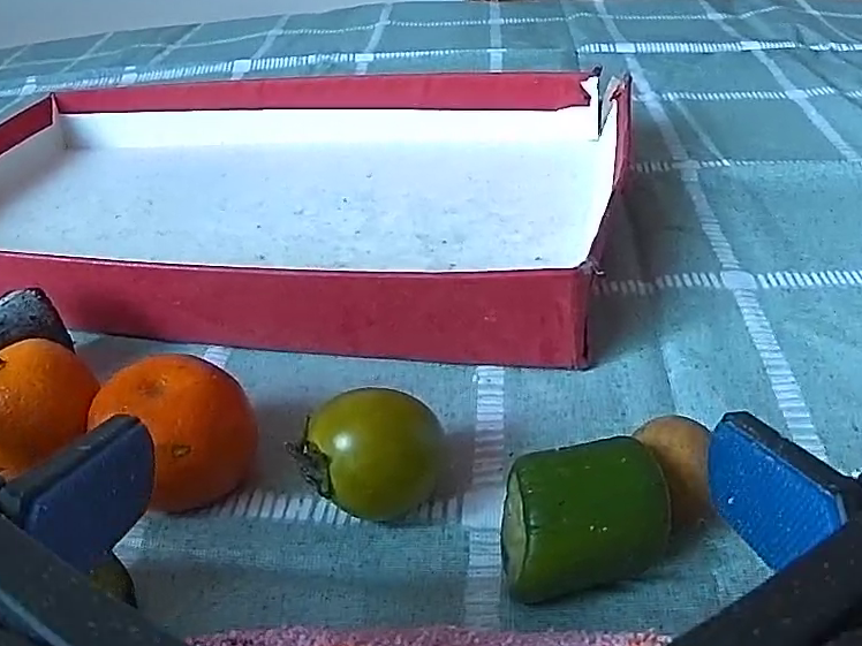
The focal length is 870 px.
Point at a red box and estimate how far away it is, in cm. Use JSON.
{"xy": [386, 215], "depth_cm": 36.3}
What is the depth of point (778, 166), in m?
0.385
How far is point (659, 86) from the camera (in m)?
0.494
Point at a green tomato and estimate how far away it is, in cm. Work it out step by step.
Position in the image: (373, 449)
Edges: (310, 418), (435, 483)
Apparent span = √((435 − 310)² + (483 − 418)²) = 141 px
Physical span ≈ 3.4 cm
Distance from the camera = focal length × physical span ÷ apparent span = 870 × 3.4 ÷ 141 = 21.0 cm
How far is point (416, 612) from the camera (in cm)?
18.1
